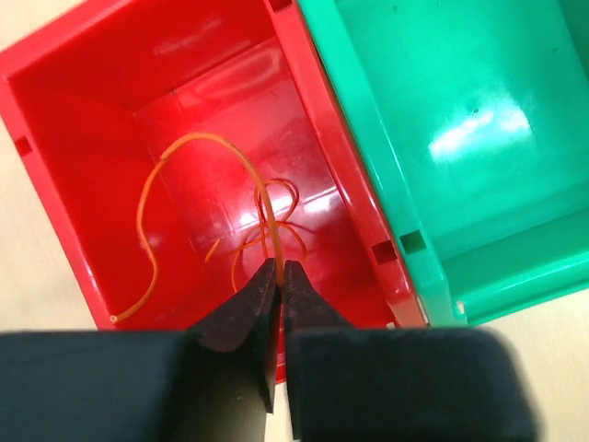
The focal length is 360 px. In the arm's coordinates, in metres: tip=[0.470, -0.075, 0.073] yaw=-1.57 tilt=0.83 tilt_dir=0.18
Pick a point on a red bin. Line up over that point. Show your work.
Red bin: at (56, 185)
Going straight down, the gripper lands at: (305, 248)
Gap right in the picture ~ -0.084 m
Gap up in the picture ~ 0.034 m
Picture right, in the arm's axes = (cos(yaw), sin(yaw)) = (cos(-1.57), sin(-1.57)) = (0.001, -1.000)
Picture up, in the arm's axes = (-sin(yaw), cos(yaw)) = (1.000, 0.001)
Move = gap right * picture right + gap up * picture up = -0.084 * (0.001, -1.000) + 0.034 * (1.000, 0.001) = (0.034, 0.084) m
Goal = tip + move = (0.470, -0.075) + (0.034, 0.084) = (0.504, 0.009) m
Length of the move = sqrt(0.034**2 + 0.084**2) = 0.091 m
Lined up before moving (within 0.02 m)? 0.091 >= 0.02, so no
